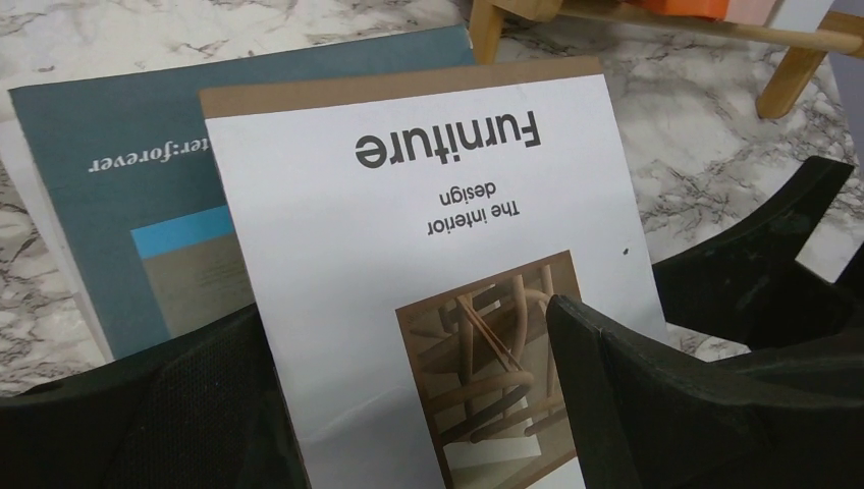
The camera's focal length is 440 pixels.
Which side should I shove the teal book @ (115, 131) from, left or right, so it slides out of the frame across the more distant side edge?
A. right
B. left
Answer: B. left
Someone who gets it right says the teal book @ (115, 131) is on which side of the gripper in the camera view, left or right?
A. right
B. left
Answer: B. left
